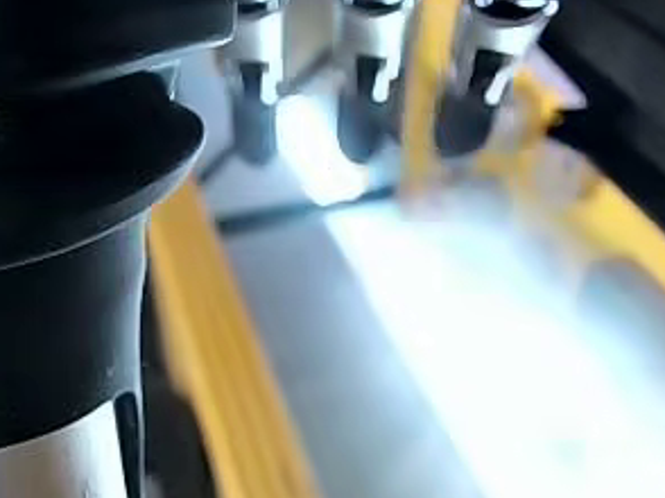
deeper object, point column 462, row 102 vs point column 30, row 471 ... point column 462, row 102
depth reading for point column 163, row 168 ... 59 millimeters
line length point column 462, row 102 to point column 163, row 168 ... 130 millimeters
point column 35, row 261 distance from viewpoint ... 53 millimeters
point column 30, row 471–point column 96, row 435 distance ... 7 millimeters
